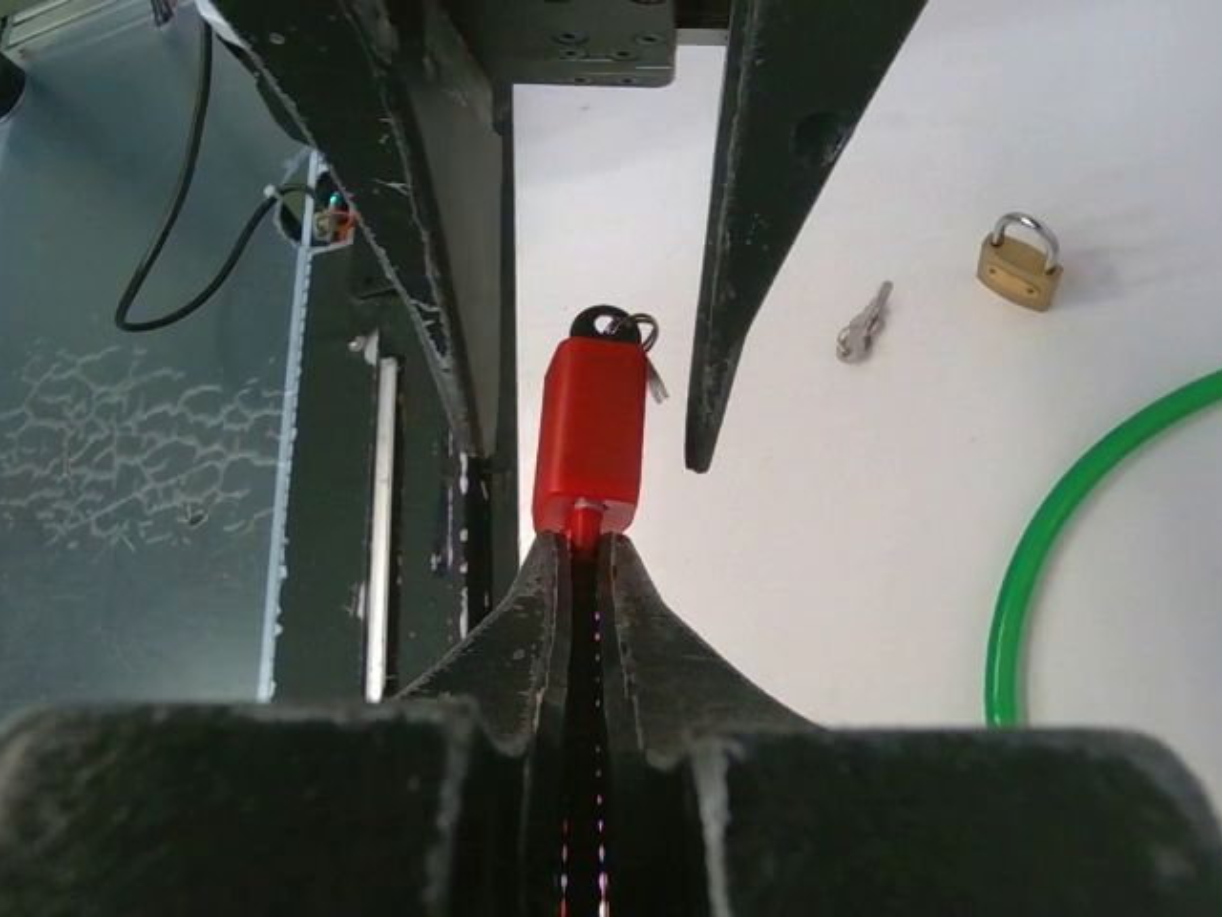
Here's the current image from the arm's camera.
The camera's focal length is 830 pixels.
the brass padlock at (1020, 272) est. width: 36 millimeters
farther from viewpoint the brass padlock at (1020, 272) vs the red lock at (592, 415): The brass padlock
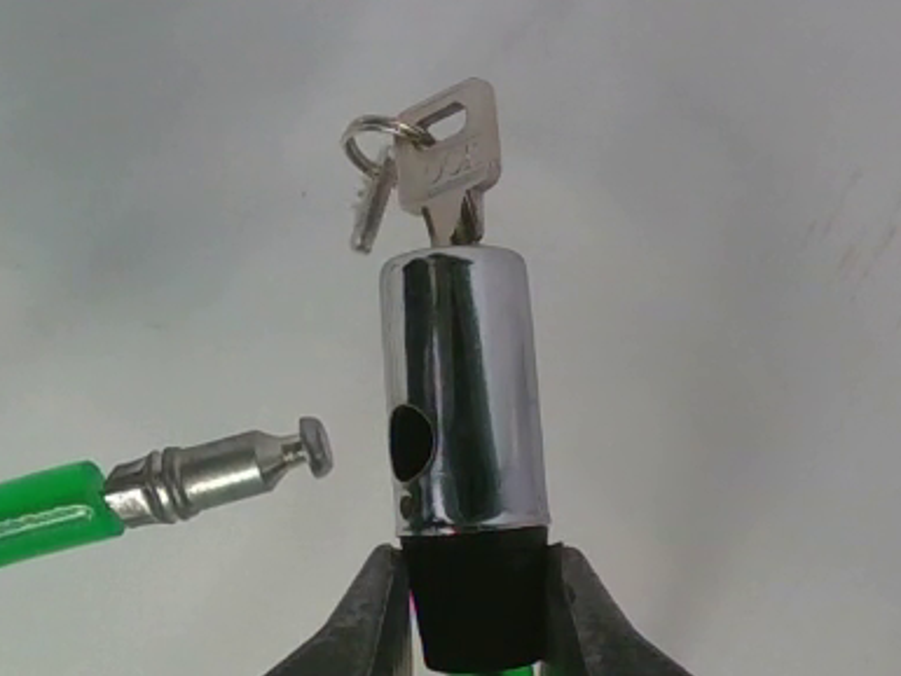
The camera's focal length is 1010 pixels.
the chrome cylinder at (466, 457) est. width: 21 millimeters
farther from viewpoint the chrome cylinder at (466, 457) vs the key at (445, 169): The key
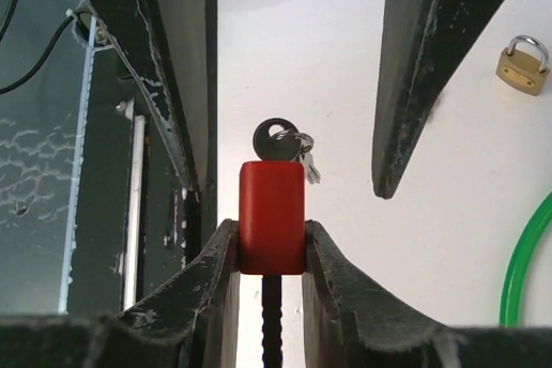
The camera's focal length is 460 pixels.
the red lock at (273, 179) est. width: 17 millimeters
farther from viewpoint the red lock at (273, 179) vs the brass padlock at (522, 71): The brass padlock
